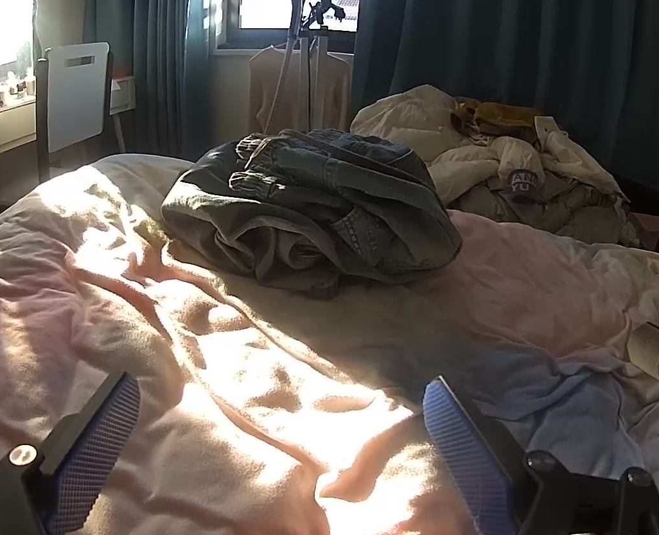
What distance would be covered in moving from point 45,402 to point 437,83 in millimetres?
1486

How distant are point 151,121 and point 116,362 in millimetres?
1607

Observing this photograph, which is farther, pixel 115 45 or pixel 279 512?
pixel 115 45

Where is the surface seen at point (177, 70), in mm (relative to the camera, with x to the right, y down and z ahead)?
(-623, -844, 1439)

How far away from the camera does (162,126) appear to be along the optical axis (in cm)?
157.0

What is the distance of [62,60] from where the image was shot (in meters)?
0.831

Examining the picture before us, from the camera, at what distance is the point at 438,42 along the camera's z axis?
124.6 centimetres

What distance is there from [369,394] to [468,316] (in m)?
0.165

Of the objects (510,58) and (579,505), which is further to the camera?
(510,58)

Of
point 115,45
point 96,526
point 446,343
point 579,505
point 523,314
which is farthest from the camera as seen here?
point 115,45

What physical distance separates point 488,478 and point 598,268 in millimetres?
591

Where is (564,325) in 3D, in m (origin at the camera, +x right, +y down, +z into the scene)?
(0.279, 0.067, 0.402)

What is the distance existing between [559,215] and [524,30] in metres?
0.767

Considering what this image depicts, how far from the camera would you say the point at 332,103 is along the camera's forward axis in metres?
1.398

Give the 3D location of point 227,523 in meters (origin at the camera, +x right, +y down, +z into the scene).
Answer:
(-0.055, 0.150, 0.190)

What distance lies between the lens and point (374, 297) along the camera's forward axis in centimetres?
40.8

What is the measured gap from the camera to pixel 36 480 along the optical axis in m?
0.054

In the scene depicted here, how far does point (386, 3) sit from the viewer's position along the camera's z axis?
1201 mm

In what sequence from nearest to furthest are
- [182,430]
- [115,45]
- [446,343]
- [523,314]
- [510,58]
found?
[182,430] < [446,343] < [523,314] < [510,58] < [115,45]

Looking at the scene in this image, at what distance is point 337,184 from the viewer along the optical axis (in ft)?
1.274

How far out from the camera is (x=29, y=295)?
322 mm

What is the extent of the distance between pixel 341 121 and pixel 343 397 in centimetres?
131.2

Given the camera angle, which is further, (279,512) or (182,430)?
(182,430)
